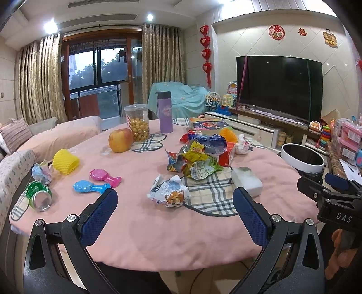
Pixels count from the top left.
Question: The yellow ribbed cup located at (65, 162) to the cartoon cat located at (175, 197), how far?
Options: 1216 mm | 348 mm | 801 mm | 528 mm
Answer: 348 mm

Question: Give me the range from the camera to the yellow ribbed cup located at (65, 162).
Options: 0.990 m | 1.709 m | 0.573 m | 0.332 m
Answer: 0.332 m

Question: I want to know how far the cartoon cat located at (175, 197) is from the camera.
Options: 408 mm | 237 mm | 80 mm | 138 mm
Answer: 237 mm

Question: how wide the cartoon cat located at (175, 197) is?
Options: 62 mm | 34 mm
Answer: 34 mm

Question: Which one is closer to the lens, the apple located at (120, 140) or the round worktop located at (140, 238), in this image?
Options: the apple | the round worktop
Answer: the round worktop

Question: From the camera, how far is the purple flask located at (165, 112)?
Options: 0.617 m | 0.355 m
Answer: 0.617 m

